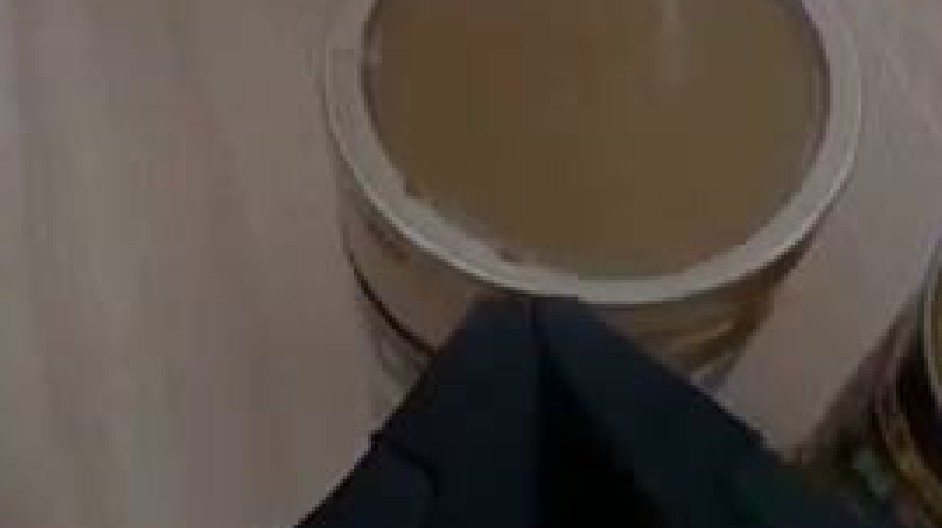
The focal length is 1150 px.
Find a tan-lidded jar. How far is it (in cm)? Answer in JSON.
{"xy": [593, 75], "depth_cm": 14.5}
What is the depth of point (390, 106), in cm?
13.4
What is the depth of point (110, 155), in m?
0.254
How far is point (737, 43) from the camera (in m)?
0.136
